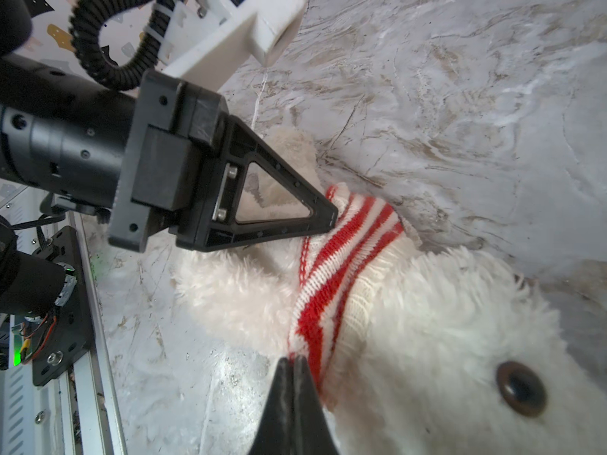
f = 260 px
<question>How far into the scene is the spot at pixel (588, 80), counting from the camera?</question>
<answer>Around 10.4 in.</answer>
<question>So how far is the spot at pixel (198, 273) from the spot at pixel (569, 108)?</question>
<answer>Somewhere around 14.1 in.</answer>
<question>camera distance: the spot at pixel (0, 395) less than the spot at pixel (198, 264)?</question>
<answer>No.</answer>
<question>Does the camera see the spot at pixel (569, 50) at a greater distance than the spot at pixel (106, 78)?</question>
<answer>Yes.</answer>
<question>In the actual world, the spot at pixel (0, 395) is how far from the spot at pixel (588, 80)?</question>
<answer>They're about 27.6 in apart.</answer>
